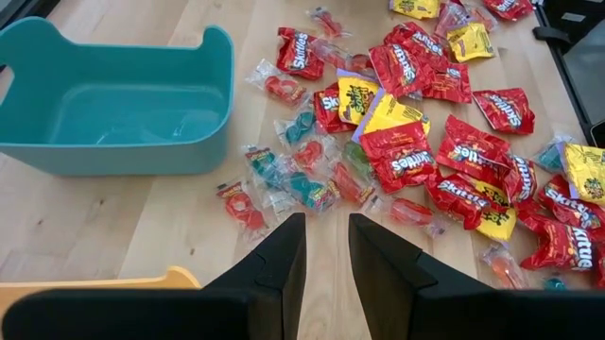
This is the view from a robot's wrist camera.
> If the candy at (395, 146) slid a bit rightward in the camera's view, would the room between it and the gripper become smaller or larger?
Larger.
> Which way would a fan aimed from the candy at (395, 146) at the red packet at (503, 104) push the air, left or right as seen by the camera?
Right.
